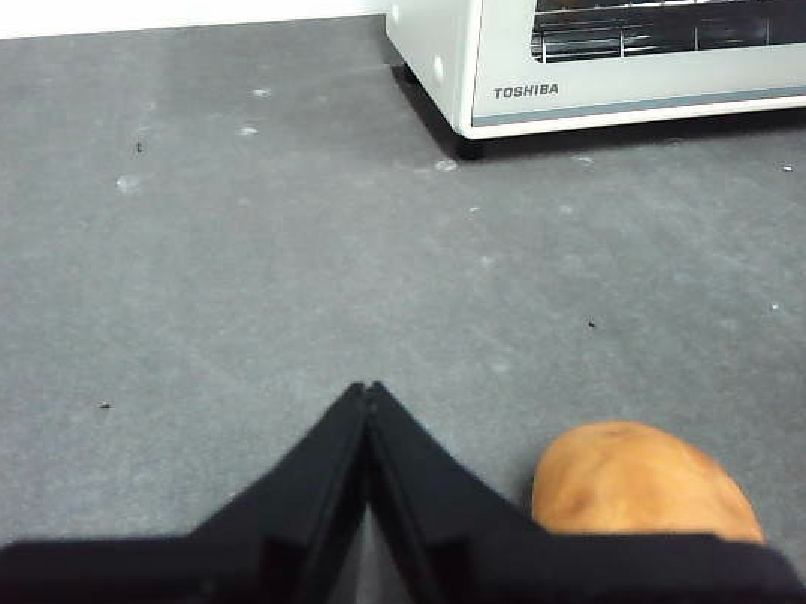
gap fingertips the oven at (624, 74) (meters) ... 0.37
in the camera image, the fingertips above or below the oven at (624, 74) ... below
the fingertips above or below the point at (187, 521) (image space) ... above
